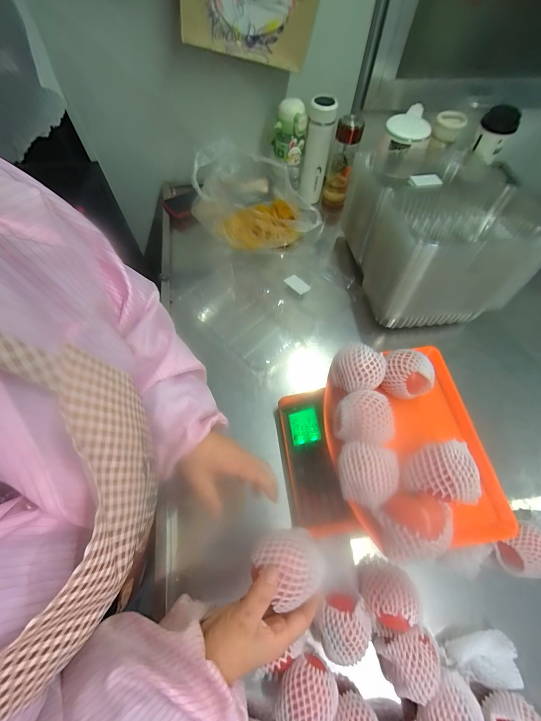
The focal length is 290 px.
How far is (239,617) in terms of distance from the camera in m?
0.271

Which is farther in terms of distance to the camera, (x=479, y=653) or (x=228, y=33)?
(x=228, y=33)

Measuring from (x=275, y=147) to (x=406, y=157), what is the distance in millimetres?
322

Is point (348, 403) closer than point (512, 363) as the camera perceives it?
Yes

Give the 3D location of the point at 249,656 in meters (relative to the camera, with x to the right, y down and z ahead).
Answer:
(-0.021, 0.288, 0.267)

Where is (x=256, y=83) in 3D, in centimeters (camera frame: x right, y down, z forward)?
(-3.2, -63.1, 67.7)

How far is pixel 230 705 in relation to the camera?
0.232m

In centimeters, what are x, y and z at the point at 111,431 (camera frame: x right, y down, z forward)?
(-13.2, 6.0, 23.5)

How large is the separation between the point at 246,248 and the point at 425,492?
68.0 centimetres

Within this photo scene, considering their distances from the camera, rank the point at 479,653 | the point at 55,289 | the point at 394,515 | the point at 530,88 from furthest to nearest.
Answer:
1. the point at 530,88
2. the point at 479,653
3. the point at 394,515
4. the point at 55,289

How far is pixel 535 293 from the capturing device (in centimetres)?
104.4

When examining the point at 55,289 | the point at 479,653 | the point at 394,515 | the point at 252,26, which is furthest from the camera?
the point at 252,26

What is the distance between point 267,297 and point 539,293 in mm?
1053

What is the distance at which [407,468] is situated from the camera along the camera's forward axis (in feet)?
1.260

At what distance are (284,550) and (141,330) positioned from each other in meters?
0.315

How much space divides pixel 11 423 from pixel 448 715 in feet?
1.797

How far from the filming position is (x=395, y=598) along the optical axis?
1.227ft

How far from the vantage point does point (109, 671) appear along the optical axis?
0.796ft

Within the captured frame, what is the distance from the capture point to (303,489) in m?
0.469

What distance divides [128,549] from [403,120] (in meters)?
0.997

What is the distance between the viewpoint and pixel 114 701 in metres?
0.231

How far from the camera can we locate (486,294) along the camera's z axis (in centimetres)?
54.7

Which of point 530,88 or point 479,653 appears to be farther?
point 530,88
